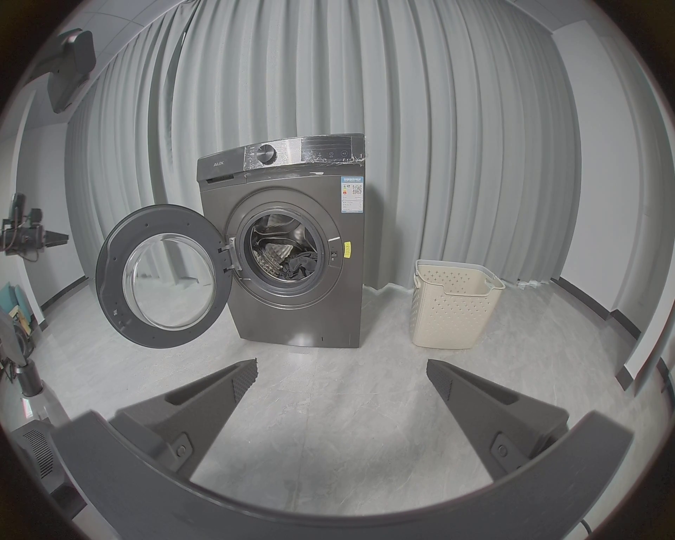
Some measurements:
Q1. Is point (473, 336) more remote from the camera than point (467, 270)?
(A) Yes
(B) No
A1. B

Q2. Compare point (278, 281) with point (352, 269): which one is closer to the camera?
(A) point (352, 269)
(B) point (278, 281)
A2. A

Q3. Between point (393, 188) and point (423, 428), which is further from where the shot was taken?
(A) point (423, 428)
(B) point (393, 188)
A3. B

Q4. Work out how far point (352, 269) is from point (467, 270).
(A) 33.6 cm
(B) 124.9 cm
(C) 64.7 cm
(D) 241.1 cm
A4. C

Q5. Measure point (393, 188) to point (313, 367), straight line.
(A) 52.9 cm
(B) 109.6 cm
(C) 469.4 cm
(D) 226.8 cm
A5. B

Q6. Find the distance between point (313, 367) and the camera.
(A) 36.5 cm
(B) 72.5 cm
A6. B

